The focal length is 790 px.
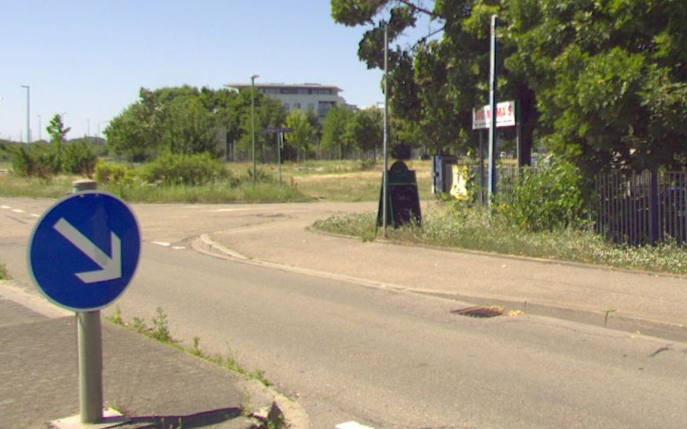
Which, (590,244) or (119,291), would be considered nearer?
(119,291)

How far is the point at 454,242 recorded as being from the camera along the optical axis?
41.6ft

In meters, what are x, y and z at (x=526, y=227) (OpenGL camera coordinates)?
(3.19, -0.22, -13.49)

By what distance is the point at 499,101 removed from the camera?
16.9 m

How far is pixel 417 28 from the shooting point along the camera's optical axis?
70.1ft

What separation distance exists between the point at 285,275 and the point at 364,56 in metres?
10.2

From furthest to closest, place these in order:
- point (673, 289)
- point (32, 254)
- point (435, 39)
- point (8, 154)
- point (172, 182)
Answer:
point (8, 154), point (172, 182), point (435, 39), point (32, 254), point (673, 289)

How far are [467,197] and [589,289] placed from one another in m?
10.2

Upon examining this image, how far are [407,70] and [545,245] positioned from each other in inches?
363

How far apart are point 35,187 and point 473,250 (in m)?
37.1

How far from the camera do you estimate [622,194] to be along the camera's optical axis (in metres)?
13.1

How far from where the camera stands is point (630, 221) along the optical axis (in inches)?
497

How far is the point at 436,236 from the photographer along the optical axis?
1281cm

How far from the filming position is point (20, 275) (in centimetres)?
1228

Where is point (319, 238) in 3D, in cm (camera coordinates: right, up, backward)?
(-41, -45, -1538)

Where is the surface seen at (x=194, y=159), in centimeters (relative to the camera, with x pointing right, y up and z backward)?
(-675, 251, -3768)

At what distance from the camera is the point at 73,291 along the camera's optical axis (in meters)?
10.4

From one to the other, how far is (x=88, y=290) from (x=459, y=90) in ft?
31.9

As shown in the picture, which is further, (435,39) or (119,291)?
(435,39)

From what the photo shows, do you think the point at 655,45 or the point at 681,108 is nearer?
the point at 681,108

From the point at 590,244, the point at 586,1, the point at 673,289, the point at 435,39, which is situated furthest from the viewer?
the point at 435,39

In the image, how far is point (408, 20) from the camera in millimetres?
21287

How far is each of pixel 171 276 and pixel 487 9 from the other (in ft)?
28.0
